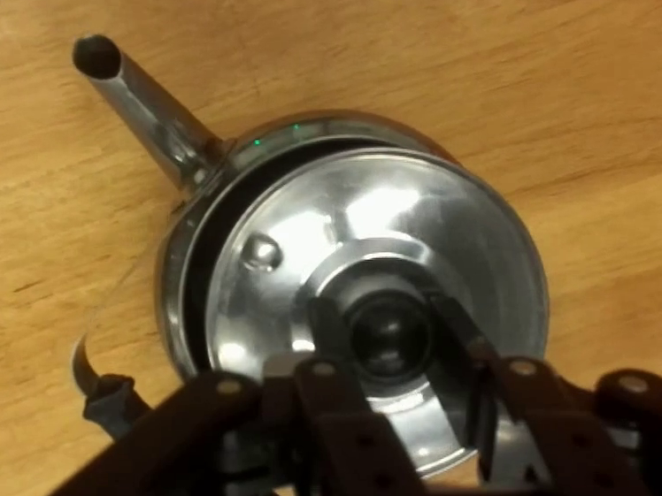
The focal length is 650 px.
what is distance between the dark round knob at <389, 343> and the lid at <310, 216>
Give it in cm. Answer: Between the dark round knob at <389, 343> and the lid at <310, 216>, the distance is 4.0 centimetres.
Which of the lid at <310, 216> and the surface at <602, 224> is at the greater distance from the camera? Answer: In terms of distance to the camera, between the lid at <310, 216> and the surface at <602, 224> the larger belongs to the surface at <602, 224>.
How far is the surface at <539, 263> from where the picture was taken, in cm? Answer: The surface at <539, 263> sits 18.6 centimetres from the camera.
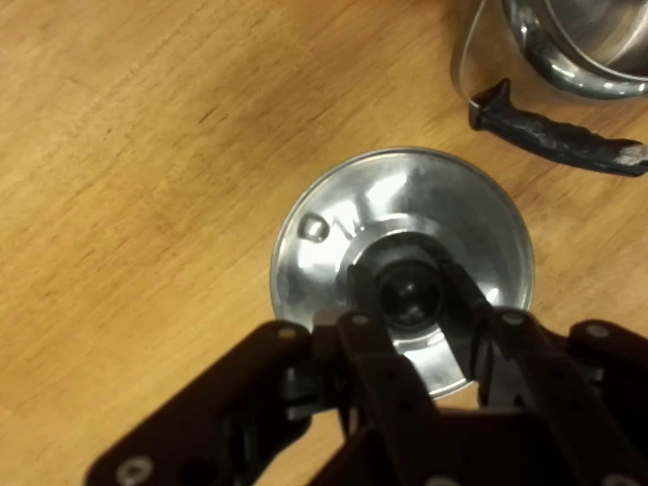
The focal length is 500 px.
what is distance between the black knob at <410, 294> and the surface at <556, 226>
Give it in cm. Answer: Between the black knob at <410, 294> and the surface at <556, 226>, the distance is 14.3 centimetres.
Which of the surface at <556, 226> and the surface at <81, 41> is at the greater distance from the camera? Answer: In terms of distance to the camera, between the surface at <556, 226> and the surface at <81, 41> the larger belongs to the surface at <556, 226>.
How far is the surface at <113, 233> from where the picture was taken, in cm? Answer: The surface at <113, 233> sits 25.4 centimetres from the camera.
